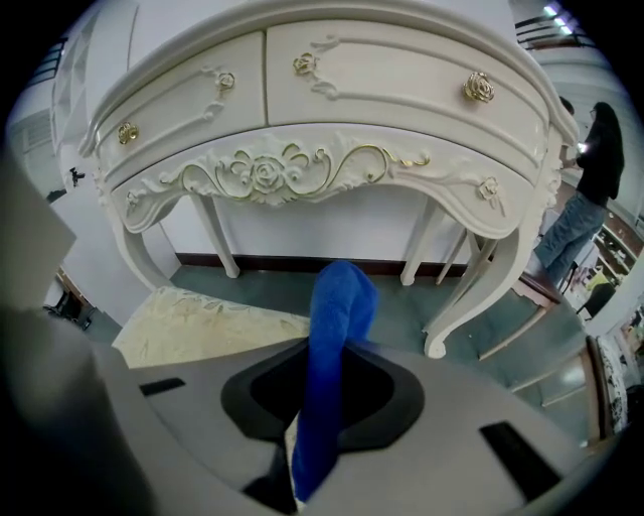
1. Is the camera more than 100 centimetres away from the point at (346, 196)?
No.
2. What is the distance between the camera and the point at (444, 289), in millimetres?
Approx. 703 millimetres.
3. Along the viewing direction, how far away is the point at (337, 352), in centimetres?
Approx. 8.9 centimetres.
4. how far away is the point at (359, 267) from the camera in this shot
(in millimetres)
Approx. 769 millimetres.
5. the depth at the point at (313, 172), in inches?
Approx. 5.5 inches.
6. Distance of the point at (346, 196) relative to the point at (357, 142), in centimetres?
Approx. 46.4 centimetres.
